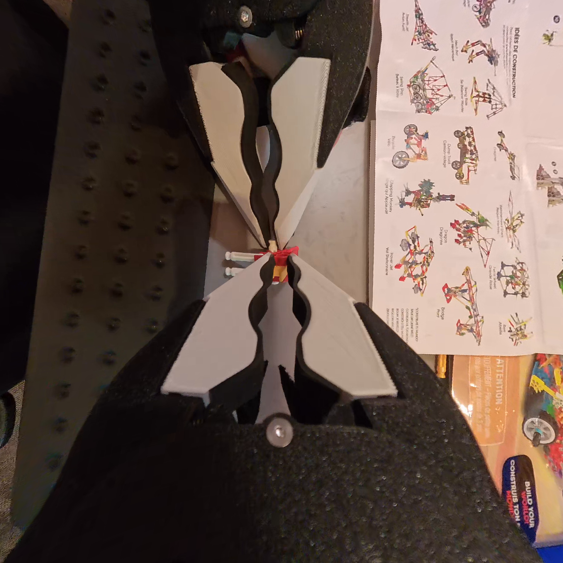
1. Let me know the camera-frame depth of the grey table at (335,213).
7in or so.
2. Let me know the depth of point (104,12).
6in or so.
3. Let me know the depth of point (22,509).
6in or so.
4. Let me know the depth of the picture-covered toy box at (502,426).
7in or so.
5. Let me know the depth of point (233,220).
7in or so.
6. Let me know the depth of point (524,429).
8in or so.
